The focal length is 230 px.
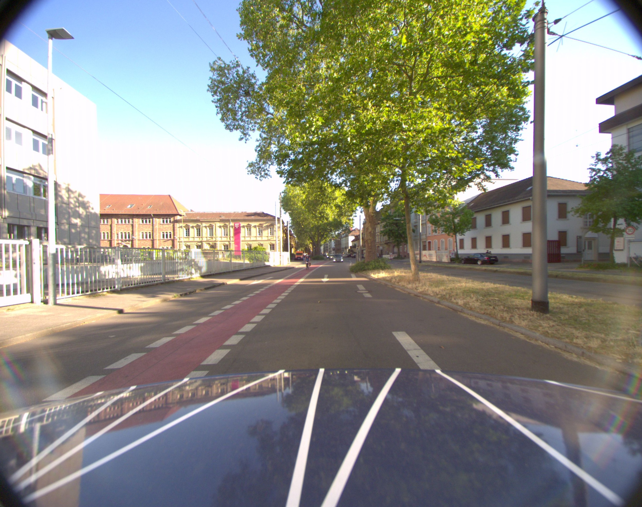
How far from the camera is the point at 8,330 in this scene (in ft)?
17.5

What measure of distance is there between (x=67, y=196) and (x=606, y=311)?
4288cm

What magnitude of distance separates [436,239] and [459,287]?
42458 millimetres

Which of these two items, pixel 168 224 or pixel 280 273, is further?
pixel 168 224

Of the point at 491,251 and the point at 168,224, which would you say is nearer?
the point at 491,251

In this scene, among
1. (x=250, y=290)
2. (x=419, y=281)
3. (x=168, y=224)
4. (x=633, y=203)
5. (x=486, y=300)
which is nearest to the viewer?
(x=486, y=300)

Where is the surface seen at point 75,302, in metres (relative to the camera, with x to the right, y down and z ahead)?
(-8.73, 1.65, 7.97)

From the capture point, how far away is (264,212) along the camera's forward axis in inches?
2321

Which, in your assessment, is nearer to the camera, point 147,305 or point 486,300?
point 486,300

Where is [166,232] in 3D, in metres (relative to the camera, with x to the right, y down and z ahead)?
(-36.99, -5.60, 53.38)

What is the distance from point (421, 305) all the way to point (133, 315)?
8956 mm

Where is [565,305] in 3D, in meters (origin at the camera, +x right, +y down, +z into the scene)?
(6.38, 1.29, 5.91)

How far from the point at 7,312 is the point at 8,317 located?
0.66 metres

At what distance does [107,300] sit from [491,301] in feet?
43.5

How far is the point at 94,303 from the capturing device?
8017mm

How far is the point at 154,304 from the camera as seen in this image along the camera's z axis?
8.16m

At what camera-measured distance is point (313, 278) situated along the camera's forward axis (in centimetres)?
1533

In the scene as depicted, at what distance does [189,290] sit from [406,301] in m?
9.93

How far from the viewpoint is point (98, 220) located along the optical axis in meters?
30.3

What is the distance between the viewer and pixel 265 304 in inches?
307

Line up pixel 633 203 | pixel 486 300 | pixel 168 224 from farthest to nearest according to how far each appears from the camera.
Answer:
pixel 168 224 > pixel 633 203 > pixel 486 300

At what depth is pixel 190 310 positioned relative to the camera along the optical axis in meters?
7.39

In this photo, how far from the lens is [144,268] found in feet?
53.9
